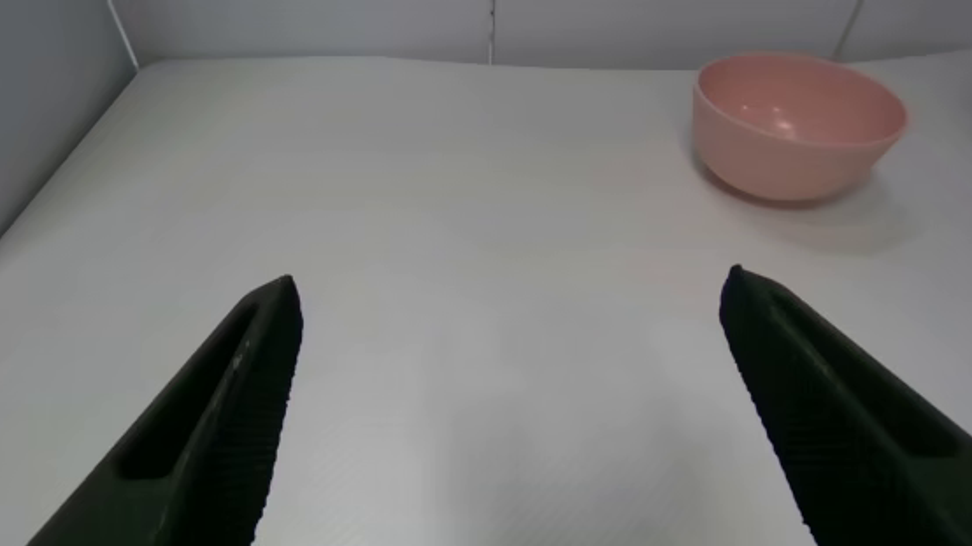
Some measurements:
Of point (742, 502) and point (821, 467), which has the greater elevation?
Point (821, 467)
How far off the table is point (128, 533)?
18.9 centimeters
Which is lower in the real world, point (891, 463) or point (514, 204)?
Point (514, 204)
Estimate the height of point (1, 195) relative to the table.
1.7 centimeters
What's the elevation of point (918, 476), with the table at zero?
19.0 centimeters
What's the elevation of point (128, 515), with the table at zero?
18.8 centimeters
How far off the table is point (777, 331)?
18.1 centimeters
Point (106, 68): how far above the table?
2.1 centimeters
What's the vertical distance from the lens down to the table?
25.5 centimeters
